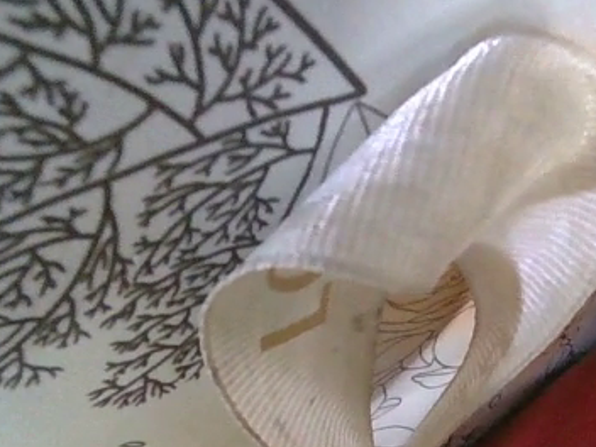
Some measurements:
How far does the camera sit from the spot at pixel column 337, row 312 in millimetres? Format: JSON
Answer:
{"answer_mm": 76}
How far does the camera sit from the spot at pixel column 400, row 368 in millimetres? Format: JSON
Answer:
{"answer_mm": 95}
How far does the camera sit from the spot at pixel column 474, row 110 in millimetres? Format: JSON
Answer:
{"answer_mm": 62}
